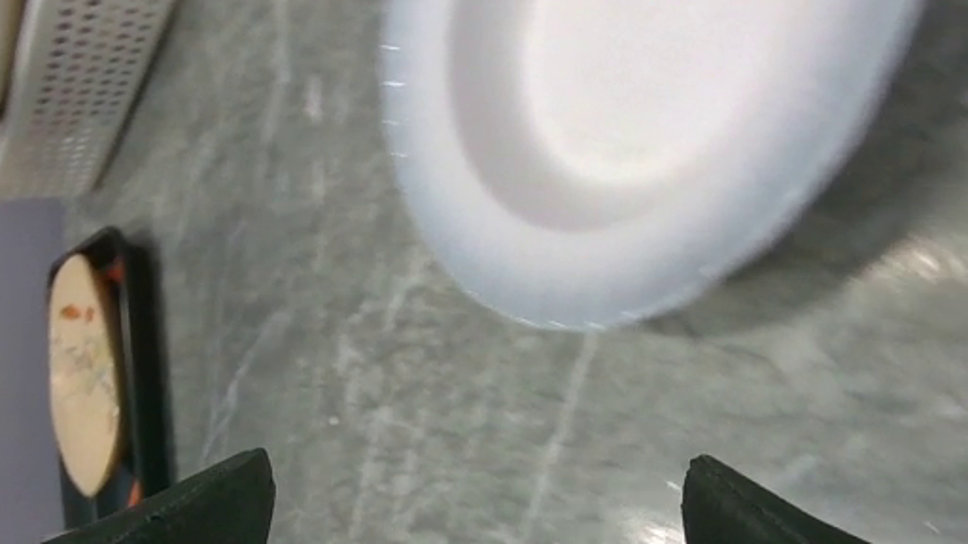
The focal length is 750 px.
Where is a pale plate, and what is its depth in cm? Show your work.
Position in the image: (87, 401)
Opposite edges: (86, 259), (86, 495)
Apparent size = 495 - 259 = 236 px
Physical size: about 20.0 cm
Distance from the camera = focal length * physical size / apparent size = 750 * 20.0 / 236 = 63.6 cm
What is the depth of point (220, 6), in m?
0.45
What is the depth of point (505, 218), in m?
0.24
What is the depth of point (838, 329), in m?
0.19
